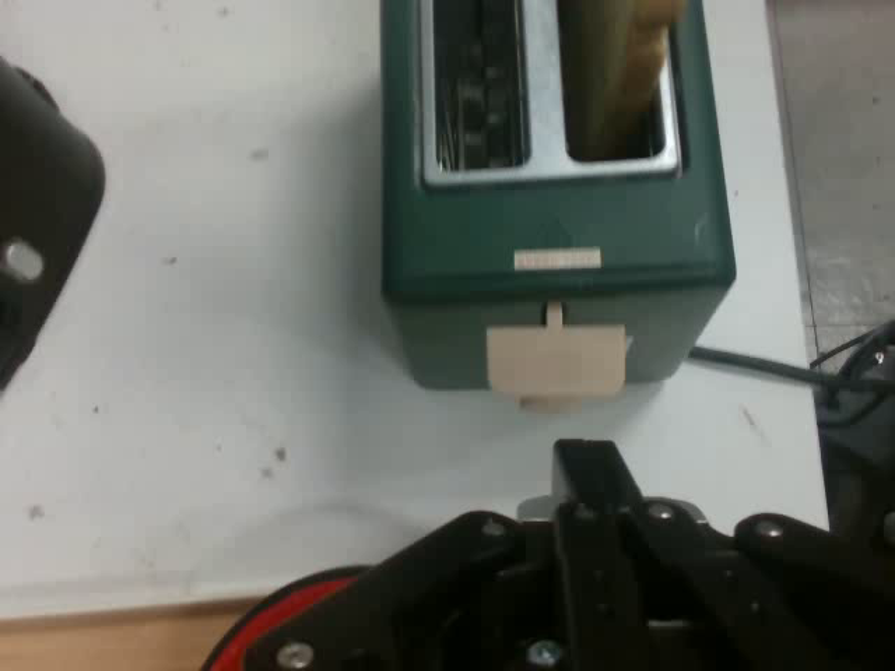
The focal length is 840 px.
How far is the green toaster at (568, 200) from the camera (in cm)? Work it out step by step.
True size ≈ 12.2 cm
Endpoints: (383, 200), (726, 200)
Size in the image = 726 - 383 = 343 px
Depth = focal length × true size / size in the image = 840 × 12.2 / 343 = 29.9 cm
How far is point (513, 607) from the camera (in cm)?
12.8
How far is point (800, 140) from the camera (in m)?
1.180
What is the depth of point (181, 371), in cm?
46.7
